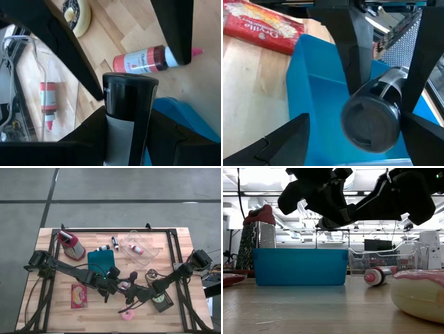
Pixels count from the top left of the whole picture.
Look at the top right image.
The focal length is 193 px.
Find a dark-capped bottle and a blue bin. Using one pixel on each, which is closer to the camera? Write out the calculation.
Dark-capped bottle: at (372, 120), depth: about 10.2 cm
Blue bin: at (309, 92), depth: about 19.6 cm
Depths: 10.2 < 19.6
Closer to the camera: dark-capped bottle
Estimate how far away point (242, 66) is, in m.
0.255
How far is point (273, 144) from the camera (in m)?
0.068
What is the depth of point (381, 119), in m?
0.099
